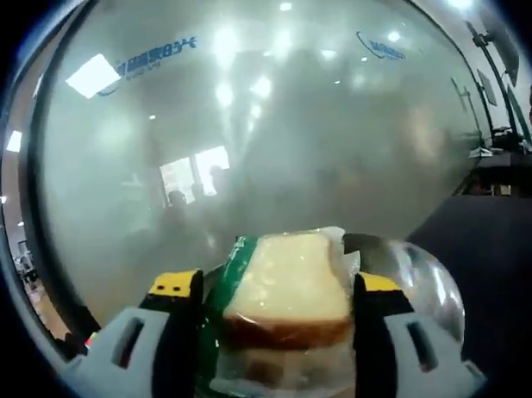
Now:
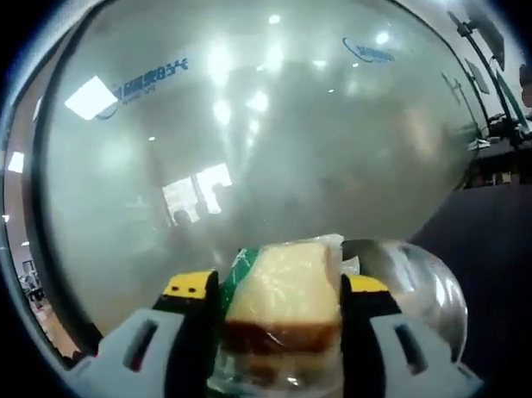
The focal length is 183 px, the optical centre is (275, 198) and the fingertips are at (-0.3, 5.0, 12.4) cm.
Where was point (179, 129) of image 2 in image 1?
[180, 109]
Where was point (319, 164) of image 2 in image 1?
[318, 156]
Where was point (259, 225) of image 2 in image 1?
[255, 211]
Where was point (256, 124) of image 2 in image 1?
[258, 109]
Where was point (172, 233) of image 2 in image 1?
[167, 213]
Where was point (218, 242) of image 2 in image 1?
[213, 226]
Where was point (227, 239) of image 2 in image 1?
[221, 223]
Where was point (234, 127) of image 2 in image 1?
[236, 110]
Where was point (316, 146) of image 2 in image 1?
[317, 137]
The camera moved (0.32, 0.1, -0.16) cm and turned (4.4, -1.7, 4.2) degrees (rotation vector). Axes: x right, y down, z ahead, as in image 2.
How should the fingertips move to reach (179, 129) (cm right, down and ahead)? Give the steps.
In image 1: (180, 109)
Lens distortion: too large to triangulate
Estimated depth: about 25.2 cm
Right of the camera: about -15.6 cm
Down from the camera: about -11.3 cm
From the fingertips = (right, down, depth) - fingertips = (-15.6, -11.3, 25.2) - (-0.3, 5.0, 12.4) = (-15.3, -16.3, 12.8) cm
Is that point where the fingertips would close? no
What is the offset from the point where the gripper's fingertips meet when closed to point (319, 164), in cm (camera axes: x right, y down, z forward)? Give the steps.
In image 1: (318, 156)
Lens distortion: small
Corrected for the turn = (318, 156) rotated by (-4.4, 1.7, -4.2) degrees = (320, 167)
Parallax in y = 167 - 164 = 3 px, too small to triangulate
Estimated depth: about 30.7 cm
Right of the camera: about 7.6 cm
Down from the camera: about -5.9 cm
From the fingertips = (right, down, depth) - fingertips = (7.6, -5.9, 30.7) - (-0.3, 5.0, 12.4) = (7.9, -10.9, 18.3) cm
Is that point where the fingertips would close? no
